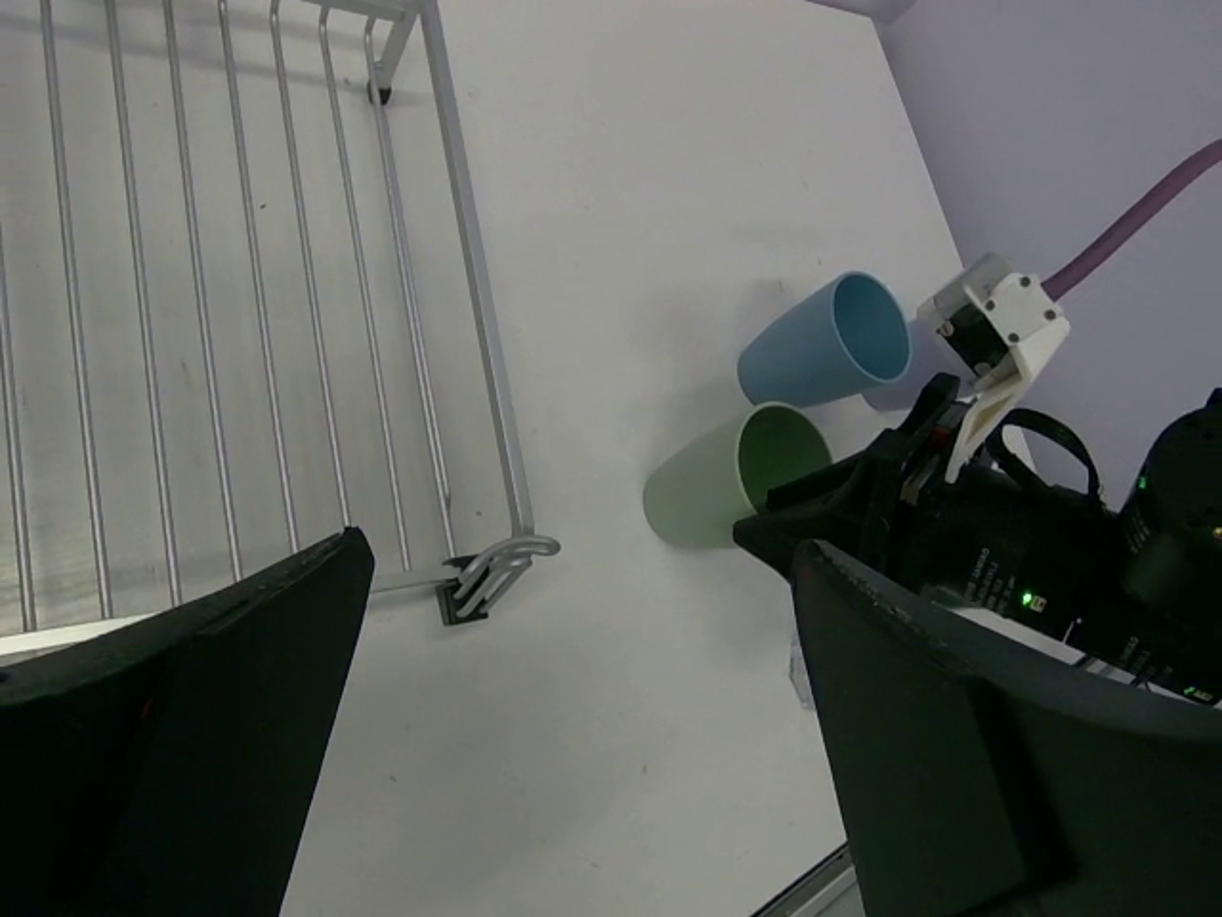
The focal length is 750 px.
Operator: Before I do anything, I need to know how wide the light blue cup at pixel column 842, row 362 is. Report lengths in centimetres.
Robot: 6.8 centimetres.
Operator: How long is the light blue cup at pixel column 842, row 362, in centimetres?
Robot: 11.8 centimetres.
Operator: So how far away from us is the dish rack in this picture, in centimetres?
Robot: 36.9 centimetres.
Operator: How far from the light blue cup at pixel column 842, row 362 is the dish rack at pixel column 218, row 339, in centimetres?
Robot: 35.6 centimetres.
